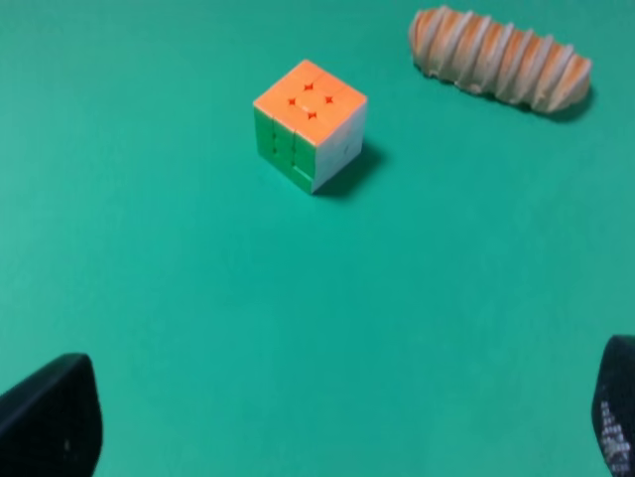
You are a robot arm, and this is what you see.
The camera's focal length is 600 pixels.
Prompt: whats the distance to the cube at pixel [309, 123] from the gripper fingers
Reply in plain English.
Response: Straight-line range from the fingertips to the cube at pixel [309, 123]: 11.5 inches.

